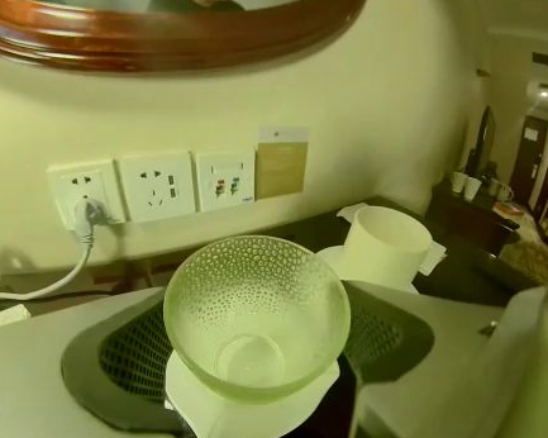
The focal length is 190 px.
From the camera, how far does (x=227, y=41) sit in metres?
0.16

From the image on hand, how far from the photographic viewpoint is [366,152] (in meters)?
0.42

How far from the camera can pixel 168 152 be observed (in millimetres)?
208

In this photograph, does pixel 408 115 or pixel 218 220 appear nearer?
pixel 218 220

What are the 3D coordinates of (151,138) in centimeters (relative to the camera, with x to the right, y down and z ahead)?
(-14.8, -9.4, 18.9)

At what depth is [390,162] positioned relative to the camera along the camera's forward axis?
1.649 ft

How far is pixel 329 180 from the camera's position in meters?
0.39

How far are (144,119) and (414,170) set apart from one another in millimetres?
830

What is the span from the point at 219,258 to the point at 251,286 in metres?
0.03

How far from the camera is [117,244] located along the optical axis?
22.4 centimetres

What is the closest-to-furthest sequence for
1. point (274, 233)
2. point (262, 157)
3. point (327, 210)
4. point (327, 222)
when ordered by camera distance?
point (262, 157)
point (274, 233)
point (327, 222)
point (327, 210)

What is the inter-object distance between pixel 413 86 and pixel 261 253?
660 millimetres

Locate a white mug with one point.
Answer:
[391,241]

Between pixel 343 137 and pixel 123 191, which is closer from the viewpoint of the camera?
pixel 123 191

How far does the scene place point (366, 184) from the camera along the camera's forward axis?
0.48 metres

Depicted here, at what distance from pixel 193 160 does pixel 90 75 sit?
0.16 meters

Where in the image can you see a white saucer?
(233, 412)

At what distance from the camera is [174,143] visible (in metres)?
0.21

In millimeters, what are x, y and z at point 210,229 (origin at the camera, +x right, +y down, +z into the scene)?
(-100, 19, 294)
